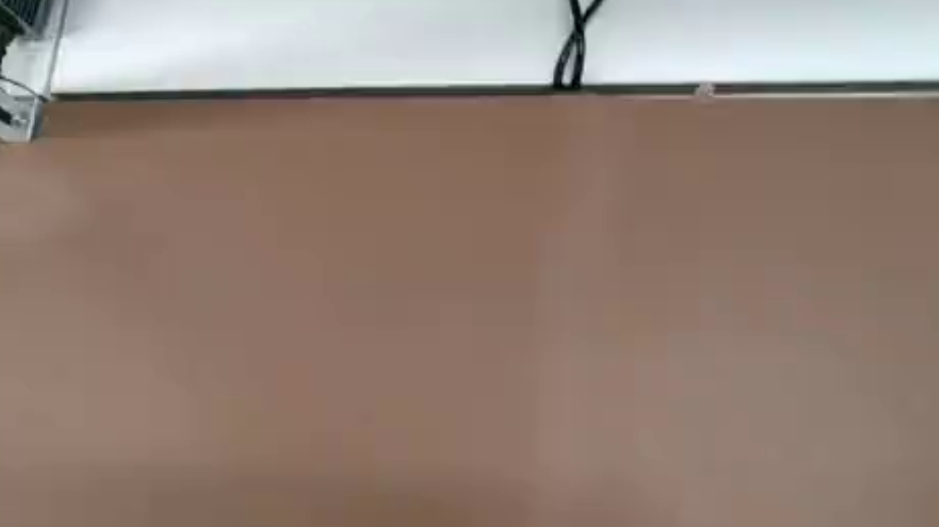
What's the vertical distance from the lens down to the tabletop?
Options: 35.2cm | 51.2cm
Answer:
51.2cm
